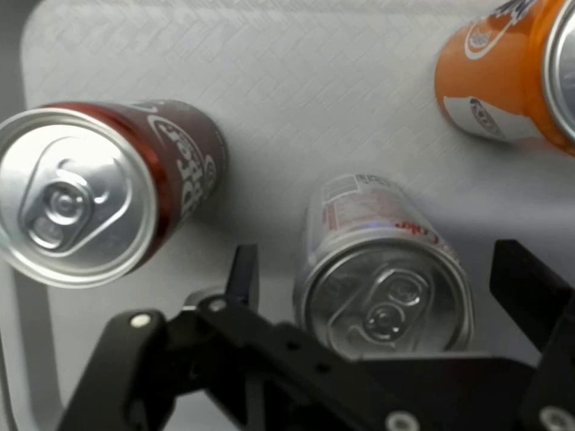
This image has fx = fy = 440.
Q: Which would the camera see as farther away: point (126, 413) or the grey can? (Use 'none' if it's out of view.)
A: grey can
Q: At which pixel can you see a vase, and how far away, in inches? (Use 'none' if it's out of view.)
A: none
